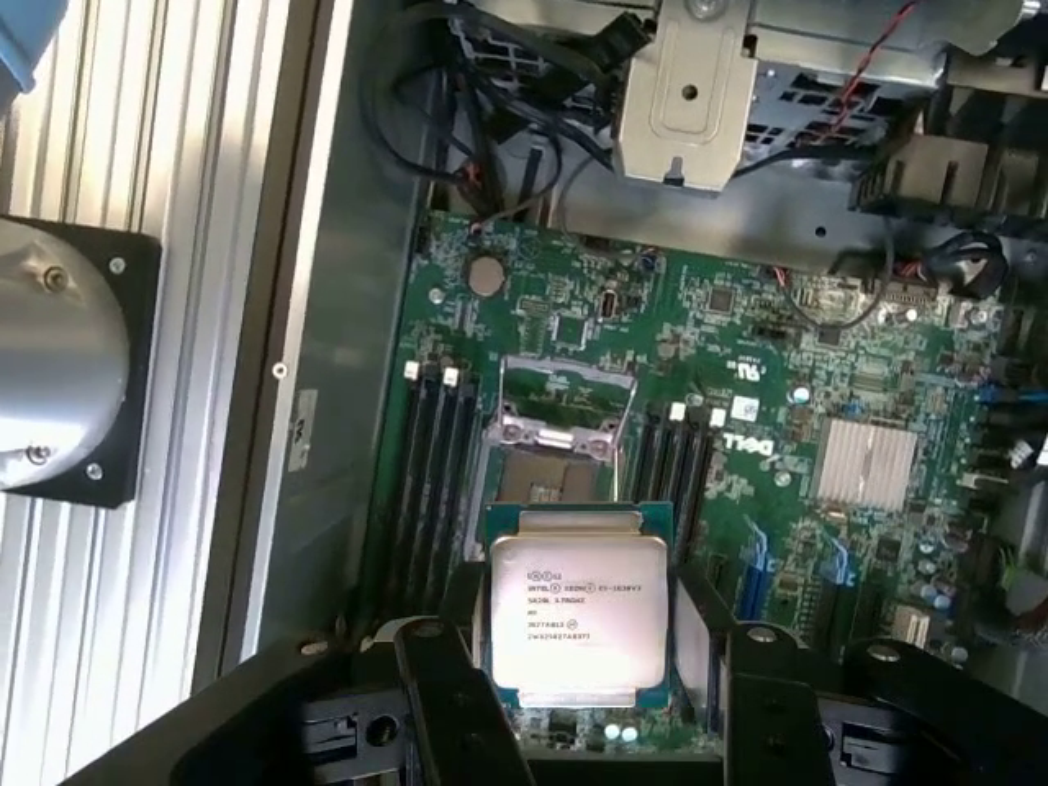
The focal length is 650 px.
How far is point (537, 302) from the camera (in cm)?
33.7
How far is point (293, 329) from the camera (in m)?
0.191
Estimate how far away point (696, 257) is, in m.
0.331
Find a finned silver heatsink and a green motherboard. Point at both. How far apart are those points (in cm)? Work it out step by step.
Finned silver heatsink: pixel (863, 459), depth ≈ 32.0 cm
Green motherboard: pixel (711, 343), depth ≈ 33.3 cm
Offset in the image plane ≈ 9.4 cm
Depth offset = 33.3 − 32.0 = 1.3 cm
Distance = √(offset in the image plane² + depth offset²) = √(9.4² + 1.3²) = 9.5 cm
